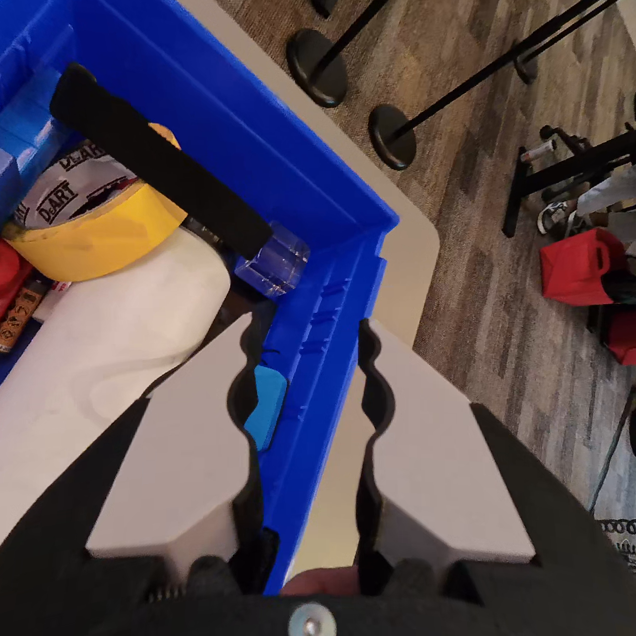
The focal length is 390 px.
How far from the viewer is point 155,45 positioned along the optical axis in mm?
216

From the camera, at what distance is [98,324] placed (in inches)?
7.19

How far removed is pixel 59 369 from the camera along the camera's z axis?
0.173 meters

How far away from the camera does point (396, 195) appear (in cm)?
43.9

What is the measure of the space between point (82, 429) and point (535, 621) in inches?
7.03

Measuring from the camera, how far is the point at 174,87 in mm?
233

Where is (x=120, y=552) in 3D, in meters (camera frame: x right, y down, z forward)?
(-0.031, 0.037, 0.058)

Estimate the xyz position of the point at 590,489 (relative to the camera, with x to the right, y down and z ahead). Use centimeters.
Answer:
(160.9, 103.1, 227.3)

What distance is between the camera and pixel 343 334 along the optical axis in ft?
0.815

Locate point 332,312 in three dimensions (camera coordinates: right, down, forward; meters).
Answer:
(0.009, -0.002, 0.266)

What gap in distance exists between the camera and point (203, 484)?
69 millimetres

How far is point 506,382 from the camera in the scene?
6.195 ft

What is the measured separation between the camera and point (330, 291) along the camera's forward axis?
28.0cm

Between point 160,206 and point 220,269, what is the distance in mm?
48

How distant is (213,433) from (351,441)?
0.285 meters
